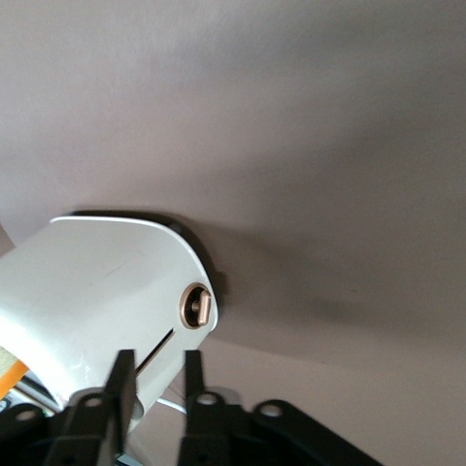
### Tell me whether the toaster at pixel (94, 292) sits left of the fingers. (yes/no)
yes

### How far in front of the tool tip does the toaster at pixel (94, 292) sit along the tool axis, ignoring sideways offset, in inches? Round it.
5 inches

